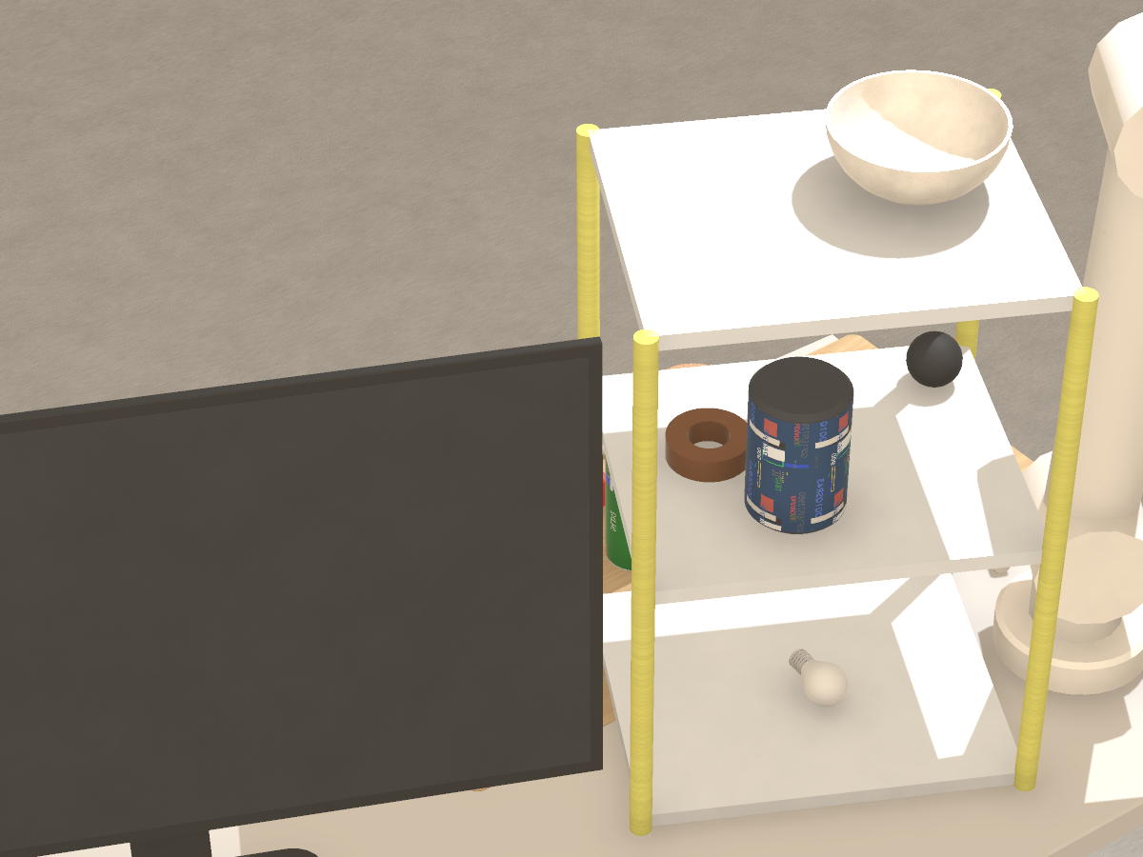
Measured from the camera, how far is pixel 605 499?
7.982ft

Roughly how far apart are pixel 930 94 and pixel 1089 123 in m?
2.11

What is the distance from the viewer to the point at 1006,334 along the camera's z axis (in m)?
3.77

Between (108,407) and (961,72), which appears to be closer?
(108,407)

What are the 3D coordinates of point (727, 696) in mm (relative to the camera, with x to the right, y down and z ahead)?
(122, 210, 2321)

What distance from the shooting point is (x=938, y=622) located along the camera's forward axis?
2.39 meters

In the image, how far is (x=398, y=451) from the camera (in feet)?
6.16

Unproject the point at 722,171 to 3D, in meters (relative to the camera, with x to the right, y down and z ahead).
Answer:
(0.106, -0.181, 2.089)

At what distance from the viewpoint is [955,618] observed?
7.840 ft

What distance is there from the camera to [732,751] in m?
2.27

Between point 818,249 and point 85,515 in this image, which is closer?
point 85,515

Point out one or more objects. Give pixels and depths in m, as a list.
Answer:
- bowl [917,134]: 2.104 m

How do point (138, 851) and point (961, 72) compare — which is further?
point (961, 72)

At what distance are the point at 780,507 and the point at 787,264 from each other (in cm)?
19.9

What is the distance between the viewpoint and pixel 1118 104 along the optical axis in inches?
79.90

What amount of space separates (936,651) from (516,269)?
1617 mm

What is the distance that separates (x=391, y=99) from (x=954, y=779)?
2.16 m

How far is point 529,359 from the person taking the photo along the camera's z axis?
185.3 centimetres
